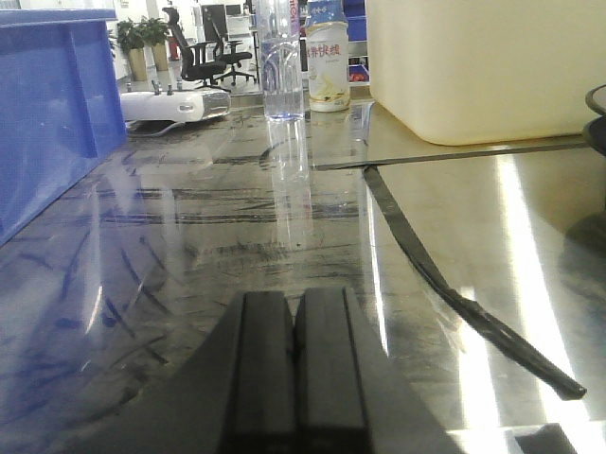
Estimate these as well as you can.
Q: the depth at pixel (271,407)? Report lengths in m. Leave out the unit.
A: 0.073
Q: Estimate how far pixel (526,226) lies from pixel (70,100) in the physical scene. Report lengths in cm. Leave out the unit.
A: 43.9
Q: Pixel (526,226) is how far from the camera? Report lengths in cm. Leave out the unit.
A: 33.5
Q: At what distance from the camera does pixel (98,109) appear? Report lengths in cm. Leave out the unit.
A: 55.0
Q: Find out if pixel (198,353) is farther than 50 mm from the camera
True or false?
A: true
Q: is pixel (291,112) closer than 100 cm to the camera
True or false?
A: true
